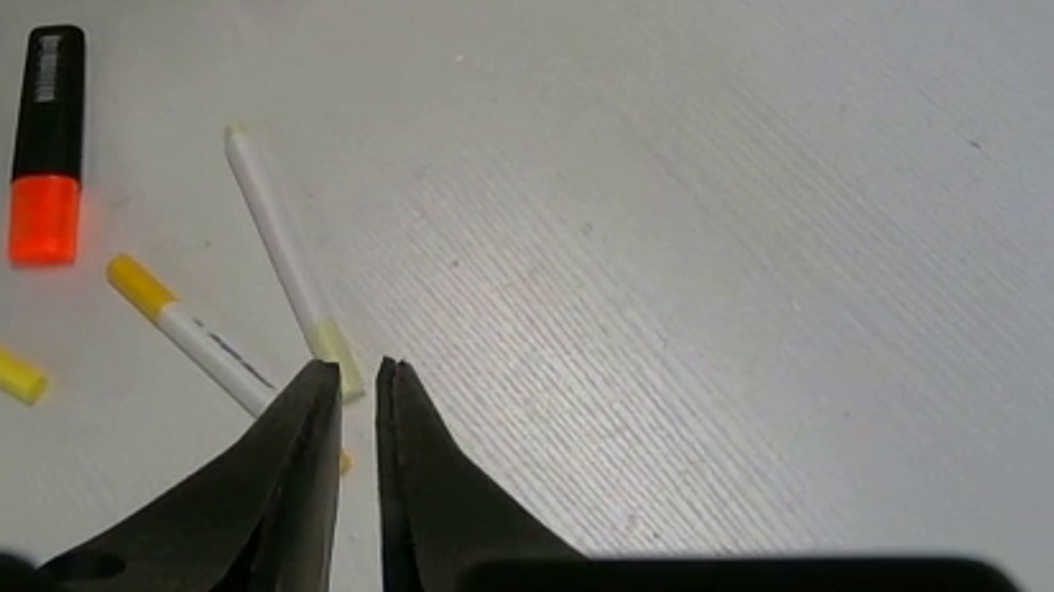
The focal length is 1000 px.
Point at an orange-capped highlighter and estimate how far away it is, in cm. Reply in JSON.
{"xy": [47, 172], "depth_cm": 39.5}
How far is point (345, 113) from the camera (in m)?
0.414
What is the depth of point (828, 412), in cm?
36.4
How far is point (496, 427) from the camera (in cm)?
36.9
